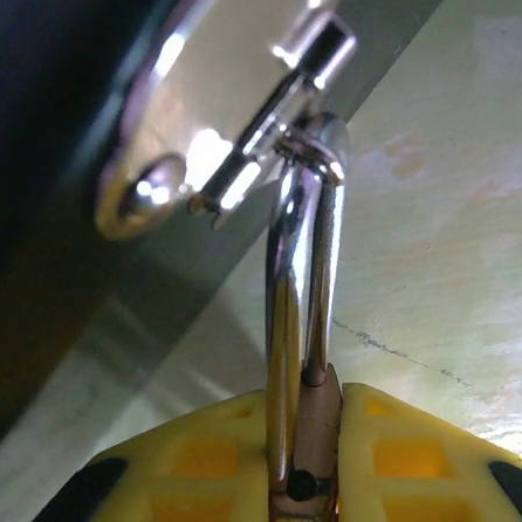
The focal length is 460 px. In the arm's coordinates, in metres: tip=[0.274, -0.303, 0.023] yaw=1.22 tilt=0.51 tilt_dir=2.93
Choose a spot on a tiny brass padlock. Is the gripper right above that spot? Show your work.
Tiny brass padlock: at (317, 428)
Going straight down, the gripper lands at: (303, 384)
Error right in the picture ~ 0.004 m
Error up in the picture ~ -0.002 m
Picture right, in the arm's axes = (cos(yaw), sin(yaw)) = (cos(1.22), sin(1.22)) = (0.344, 0.939)
Picture up, in the arm's axes = (-sin(yaw), cos(yaw)) = (-0.939, 0.344)
Move = error right * picture right + error up * picture up = 0.004 * (0.344, 0.939) + (-0.002) * (-0.939, 0.344) = (0.003, 0.003) m
Target = tip + move = (0.274, -0.303) + (0.003, 0.003) = (0.277, -0.300) m
Distance to move = sqrt(0.003**2 + 0.003**2) = 0.004 m
Lined up (within 0.02 m)? 0.004 < 0.02, so yes
